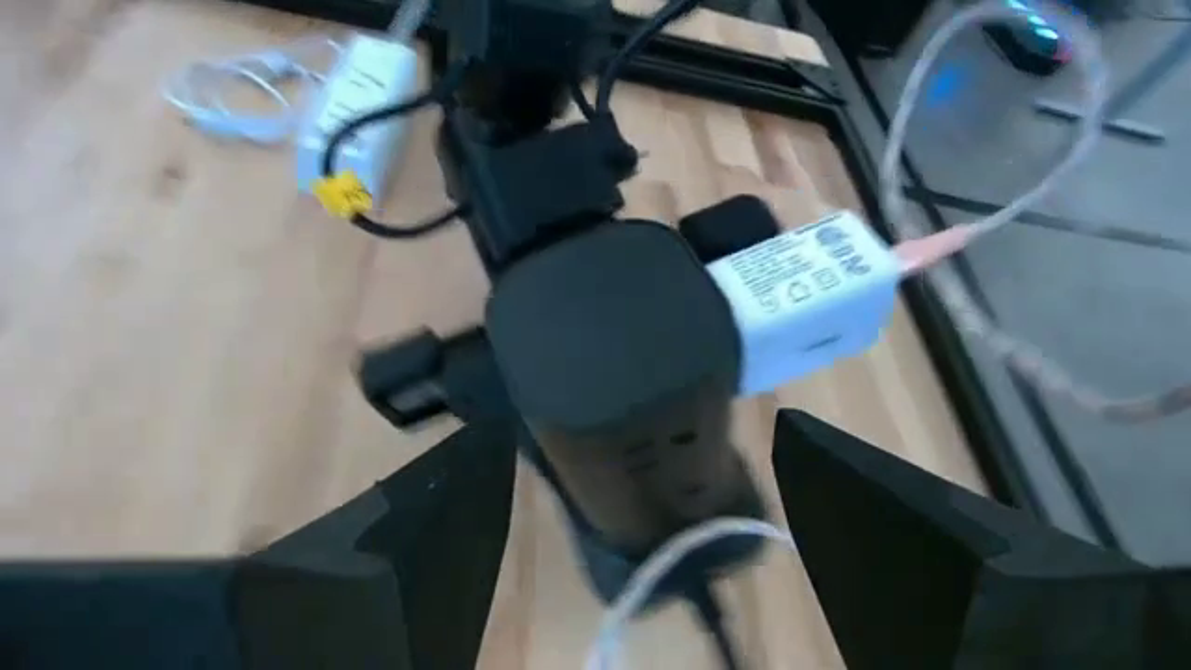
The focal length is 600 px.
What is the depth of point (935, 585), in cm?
6.5
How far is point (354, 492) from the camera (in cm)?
29.9
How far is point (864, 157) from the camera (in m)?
0.570
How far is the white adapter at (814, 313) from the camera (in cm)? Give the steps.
True size ≈ 3.7 cm
Endpoints: (782, 235), (833, 359)
Size in the image = √((833 - 782)² + (359 - 235)²) = 134 px
Distance = focal length × true size / size in the image = 600 × 3.7 / 134 = 16.6 cm
